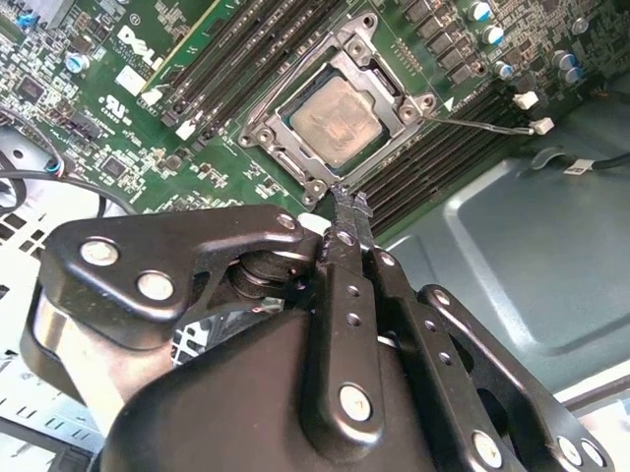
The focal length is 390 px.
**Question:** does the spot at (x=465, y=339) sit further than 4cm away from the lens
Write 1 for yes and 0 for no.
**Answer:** 1

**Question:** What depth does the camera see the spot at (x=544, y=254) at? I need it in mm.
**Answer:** 190mm

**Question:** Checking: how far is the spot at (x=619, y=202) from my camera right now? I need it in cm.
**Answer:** 17.9cm

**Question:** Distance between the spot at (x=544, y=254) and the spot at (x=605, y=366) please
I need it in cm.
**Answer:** 6.7cm

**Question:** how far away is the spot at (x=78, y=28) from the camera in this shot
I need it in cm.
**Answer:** 19.9cm

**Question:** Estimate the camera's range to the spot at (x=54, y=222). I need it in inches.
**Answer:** 11.0in

